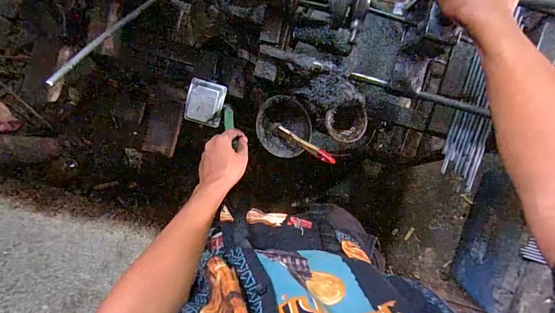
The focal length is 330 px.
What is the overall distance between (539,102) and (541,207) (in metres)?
0.09

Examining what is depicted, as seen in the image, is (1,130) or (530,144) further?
(1,130)

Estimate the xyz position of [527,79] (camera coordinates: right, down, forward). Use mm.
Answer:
(223, -68, 284)

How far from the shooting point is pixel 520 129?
27.5 centimetres

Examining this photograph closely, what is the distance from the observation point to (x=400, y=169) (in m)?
0.72

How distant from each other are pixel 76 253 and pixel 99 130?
0.55 meters

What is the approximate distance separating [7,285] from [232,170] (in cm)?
63.6

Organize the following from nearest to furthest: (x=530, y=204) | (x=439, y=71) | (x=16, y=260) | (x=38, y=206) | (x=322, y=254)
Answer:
(x=530, y=204), (x=322, y=254), (x=439, y=71), (x=16, y=260), (x=38, y=206)

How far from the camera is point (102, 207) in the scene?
1.27 m

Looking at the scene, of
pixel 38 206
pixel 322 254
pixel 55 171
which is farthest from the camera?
pixel 55 171

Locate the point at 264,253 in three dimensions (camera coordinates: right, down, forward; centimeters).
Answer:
(-1.3, 10.4, 35.9)

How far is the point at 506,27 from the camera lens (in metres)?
0.33

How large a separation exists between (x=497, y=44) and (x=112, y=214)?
1292 mm

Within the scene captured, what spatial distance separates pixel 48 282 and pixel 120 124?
0.64m

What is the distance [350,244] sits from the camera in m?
0.49

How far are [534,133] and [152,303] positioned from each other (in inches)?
15.15

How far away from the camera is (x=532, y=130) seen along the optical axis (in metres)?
0.27

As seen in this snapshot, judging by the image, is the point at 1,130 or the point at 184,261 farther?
the point at 1,130

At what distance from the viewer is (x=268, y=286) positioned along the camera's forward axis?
315 millimetres

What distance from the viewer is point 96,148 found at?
1.31 meters

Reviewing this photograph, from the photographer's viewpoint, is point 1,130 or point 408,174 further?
point 1,130

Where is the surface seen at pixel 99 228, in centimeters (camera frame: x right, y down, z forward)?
(-59.3, 23.9, 112.1)

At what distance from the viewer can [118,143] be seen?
4.313 ft
